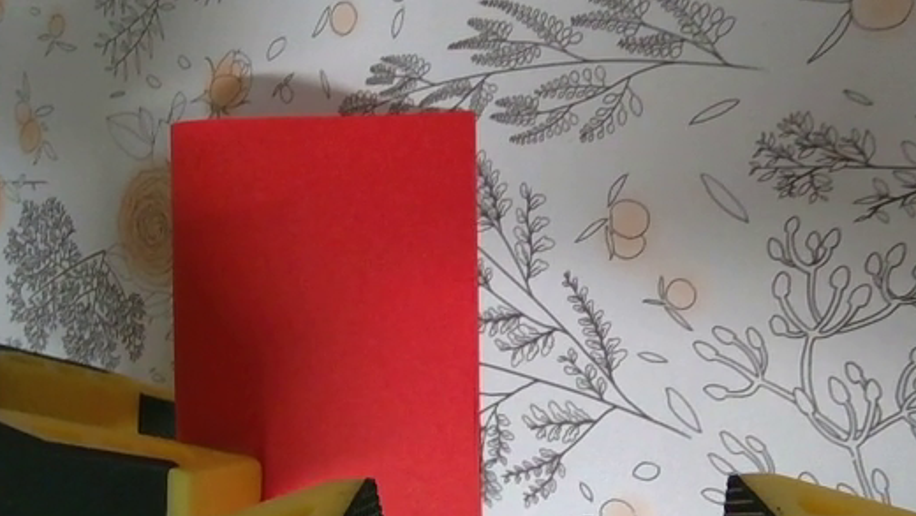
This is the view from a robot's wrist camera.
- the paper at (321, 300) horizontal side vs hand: left
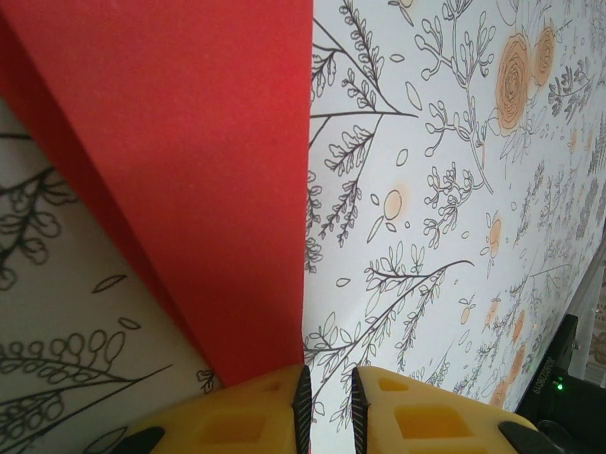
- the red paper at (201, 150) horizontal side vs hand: left
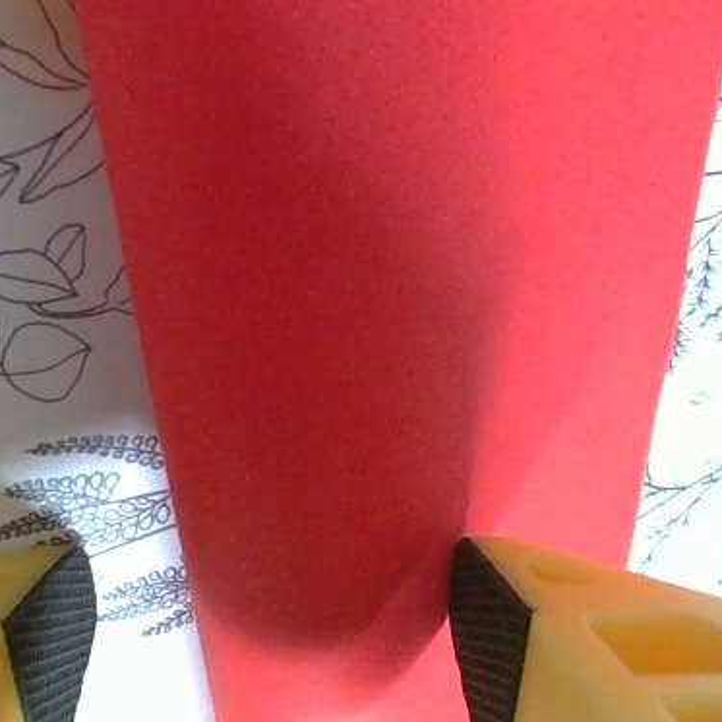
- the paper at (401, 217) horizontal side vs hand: right
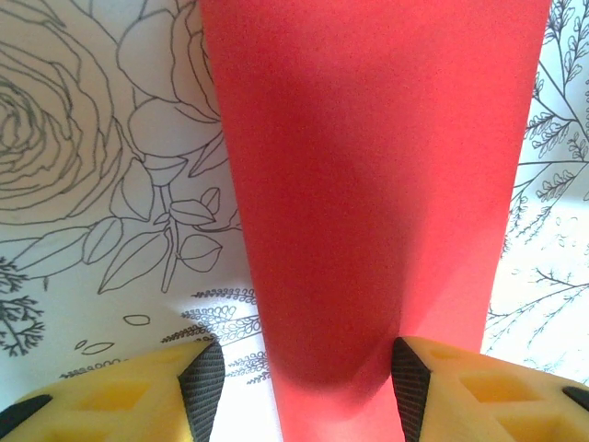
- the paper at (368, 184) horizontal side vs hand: right
